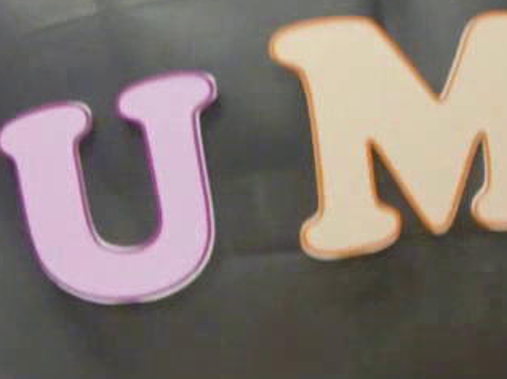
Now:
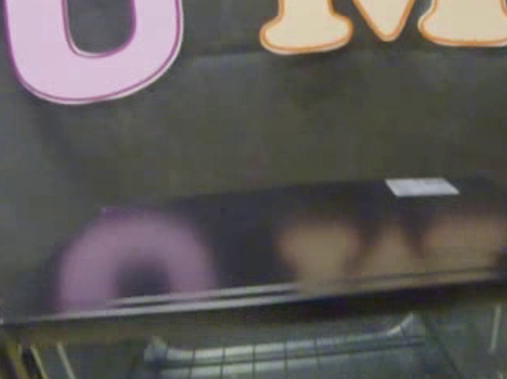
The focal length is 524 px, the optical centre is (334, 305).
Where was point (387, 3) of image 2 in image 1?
[437, 187]
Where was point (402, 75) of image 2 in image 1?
[455, 265]
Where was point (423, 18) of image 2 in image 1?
[476, 199]
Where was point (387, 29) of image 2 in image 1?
[439, 219]
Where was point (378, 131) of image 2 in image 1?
[432, 332]
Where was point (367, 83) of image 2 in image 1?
[418, 278]
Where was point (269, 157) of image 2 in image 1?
[320, 363]
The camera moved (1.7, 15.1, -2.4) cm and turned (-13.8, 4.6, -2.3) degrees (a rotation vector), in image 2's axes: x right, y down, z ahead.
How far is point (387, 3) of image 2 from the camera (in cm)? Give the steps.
Same point in image 1: (437, 187)
Lens distortion: too large to triangulate
Depth by eye ≈ 57.0 cm
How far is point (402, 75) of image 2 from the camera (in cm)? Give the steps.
Same point in image 1: (455, 265)
Lens distortion: too large to triangulate
Depth by eye ≈ 62.8 cm
